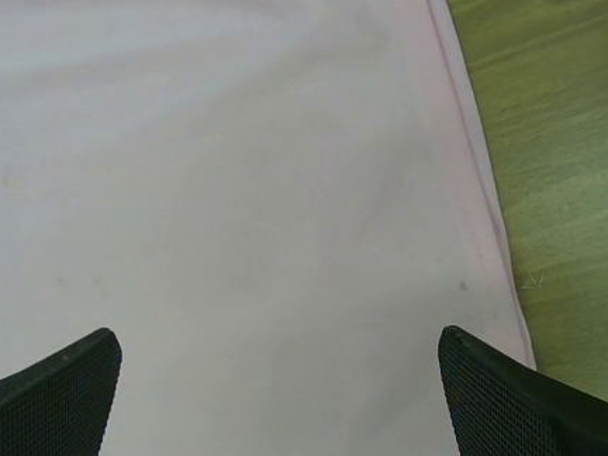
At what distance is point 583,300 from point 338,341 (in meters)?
0.113

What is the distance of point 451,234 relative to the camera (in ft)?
0.847

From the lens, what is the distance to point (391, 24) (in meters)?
0.274

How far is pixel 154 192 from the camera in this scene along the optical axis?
321mm

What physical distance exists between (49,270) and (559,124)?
30.1 centimetres

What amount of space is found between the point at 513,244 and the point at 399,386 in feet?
0.280

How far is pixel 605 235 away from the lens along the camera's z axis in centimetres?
23.4

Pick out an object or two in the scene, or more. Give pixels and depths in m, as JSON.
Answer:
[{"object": "pink cloth", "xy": [196, 140], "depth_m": 0.313}]

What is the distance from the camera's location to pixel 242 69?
303 millimetres

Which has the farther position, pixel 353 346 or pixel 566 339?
pixel 353 346

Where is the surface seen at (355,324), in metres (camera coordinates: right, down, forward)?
(0.026, 0.048, 0.273)

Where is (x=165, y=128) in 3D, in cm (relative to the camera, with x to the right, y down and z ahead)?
(-7.9, -5.6, 32.1)

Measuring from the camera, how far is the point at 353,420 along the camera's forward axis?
0.887 feet

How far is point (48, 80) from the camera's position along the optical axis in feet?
1.168

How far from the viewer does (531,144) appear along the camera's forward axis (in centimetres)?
24.8

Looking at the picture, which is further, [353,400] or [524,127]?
[353,400]

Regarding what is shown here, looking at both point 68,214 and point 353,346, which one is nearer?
point 353,346

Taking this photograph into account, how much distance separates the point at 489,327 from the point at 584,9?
0.470 ft
